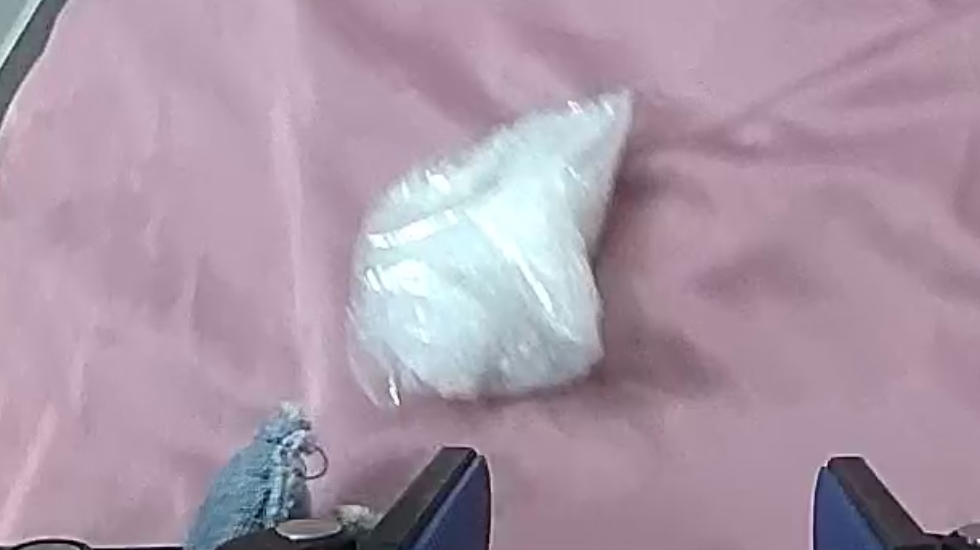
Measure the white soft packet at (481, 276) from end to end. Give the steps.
Actual size ~ 6.0 cm
Opposite edges: (465, 398), (501, 128)
Apparent size = sqrt((501 - 465)**2 + (398 - 128)**2) = 272 px
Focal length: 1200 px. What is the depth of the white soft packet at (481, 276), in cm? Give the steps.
Depth = focal length * actual size / apparent size = 1200 * 6.0 / 272 = 26.5 cm
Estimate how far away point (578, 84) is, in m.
0.299
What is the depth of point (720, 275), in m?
0.252
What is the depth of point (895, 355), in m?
0.226
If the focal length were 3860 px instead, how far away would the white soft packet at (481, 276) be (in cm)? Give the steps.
Depth = focal length * actual size / apparent size = 3860 * 6.0 / 272 = 85.1 cm
